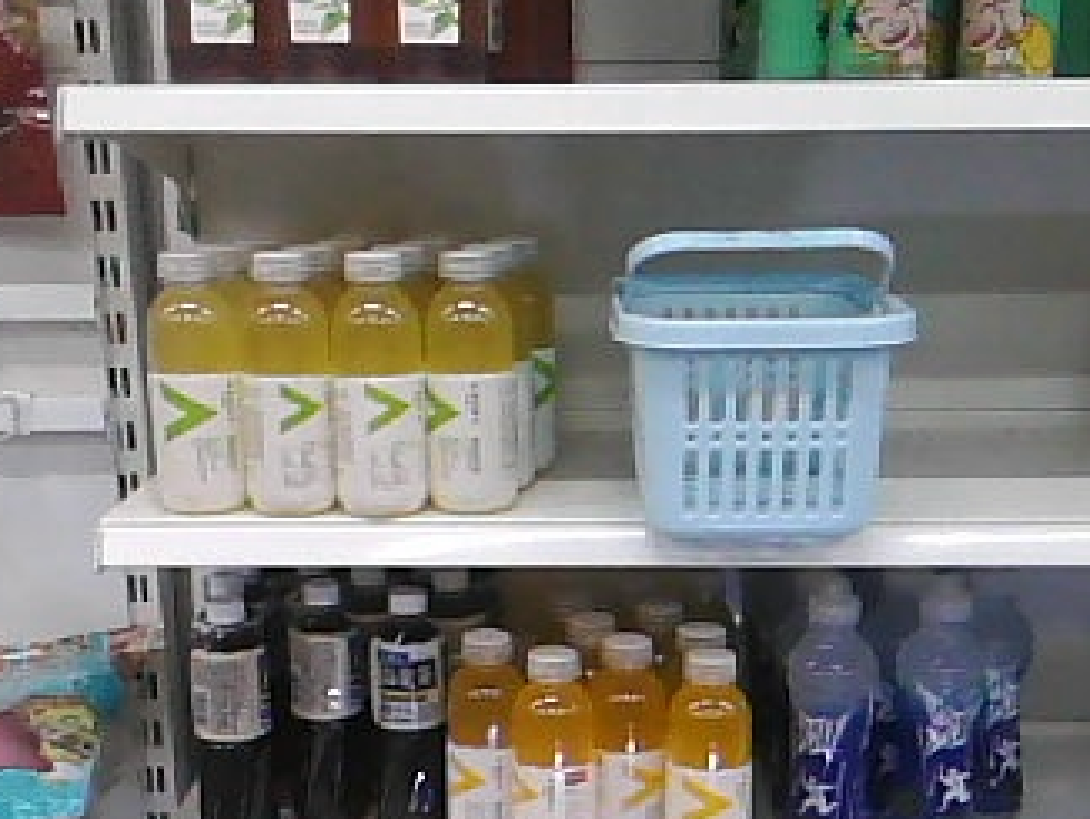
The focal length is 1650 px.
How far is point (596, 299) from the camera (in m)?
1.468
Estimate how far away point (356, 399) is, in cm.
114.9
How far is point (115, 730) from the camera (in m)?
1.465
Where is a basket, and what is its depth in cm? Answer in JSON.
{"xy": [760, 376], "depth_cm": 106.8}
